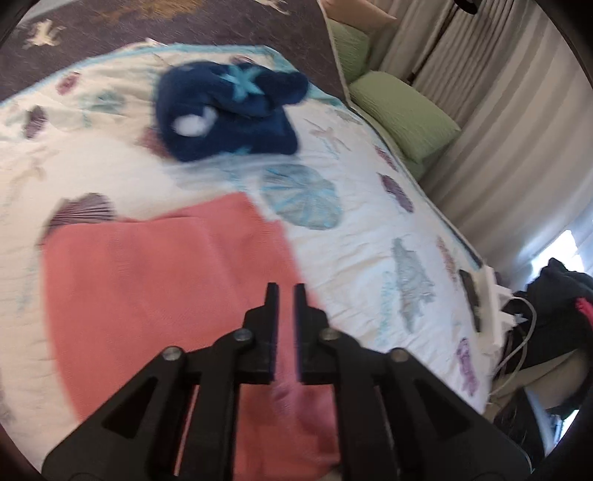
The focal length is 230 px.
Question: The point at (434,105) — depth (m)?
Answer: 0.706 meters

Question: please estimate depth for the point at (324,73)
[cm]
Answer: 74.5 centimeters

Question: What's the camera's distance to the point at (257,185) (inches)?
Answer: 10.3 inches

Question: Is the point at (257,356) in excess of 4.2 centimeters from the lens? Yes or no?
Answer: yes

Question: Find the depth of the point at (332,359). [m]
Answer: 0.072 meters

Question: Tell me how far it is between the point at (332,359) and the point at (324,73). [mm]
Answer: 974 millimeters

